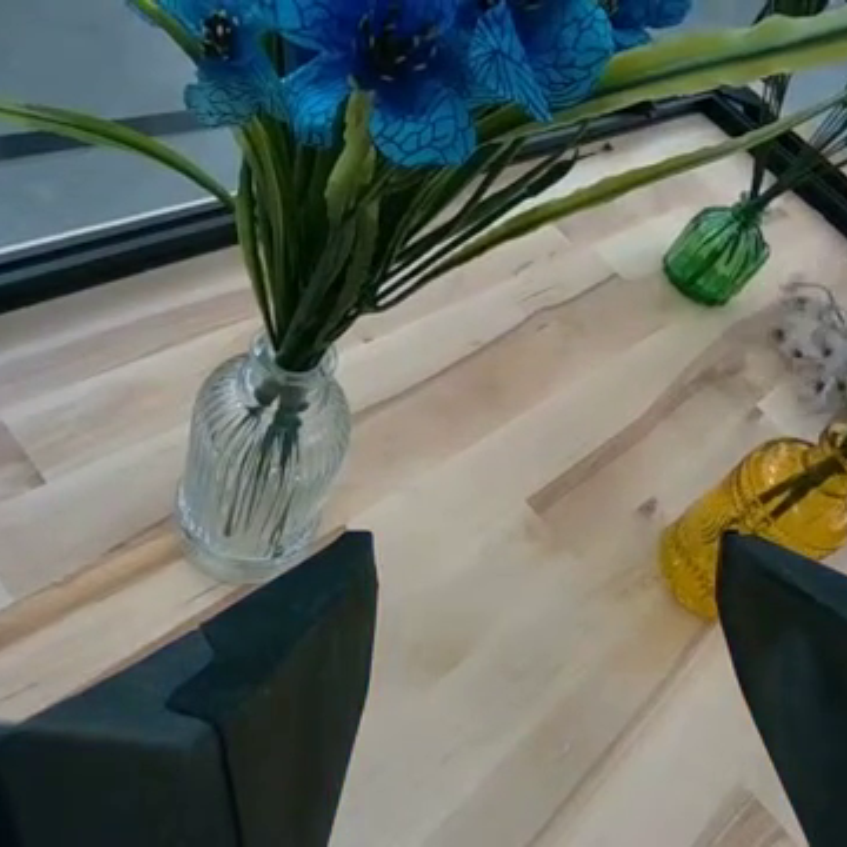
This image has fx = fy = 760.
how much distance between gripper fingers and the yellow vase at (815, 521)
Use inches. 11.7 in
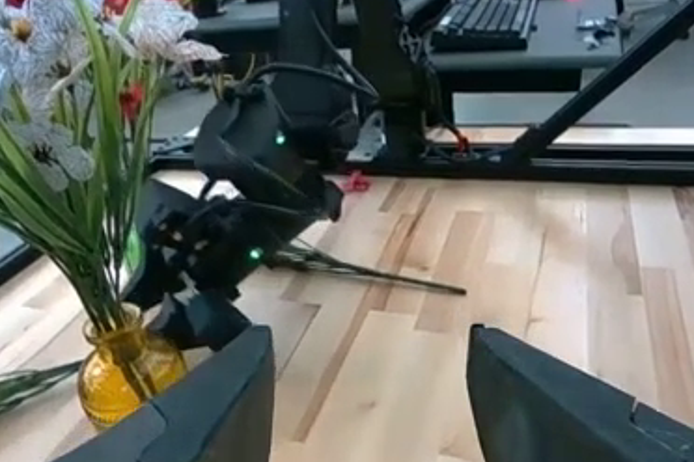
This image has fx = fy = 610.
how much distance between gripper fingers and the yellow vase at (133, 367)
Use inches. 10.2 in
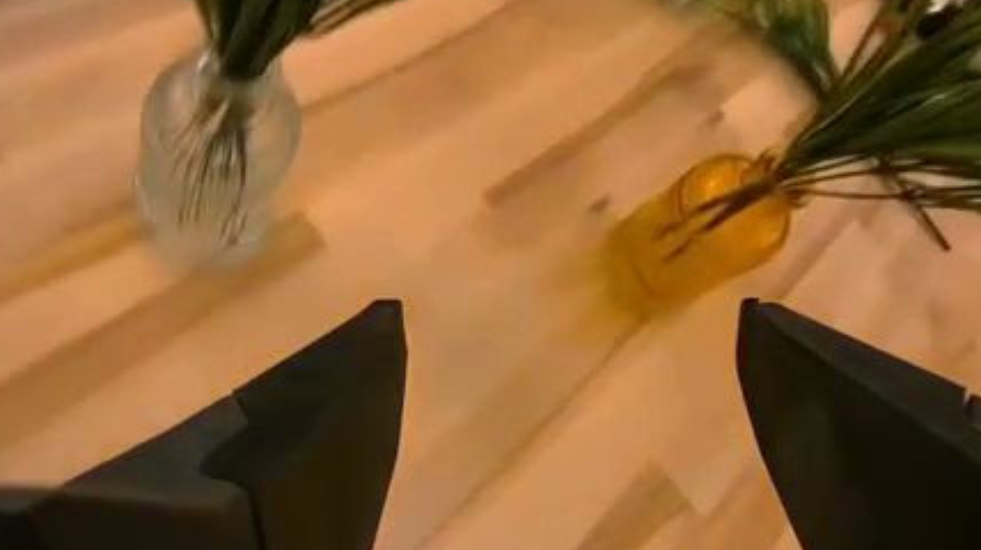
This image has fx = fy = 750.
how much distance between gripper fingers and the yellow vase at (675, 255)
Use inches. 12.0 in
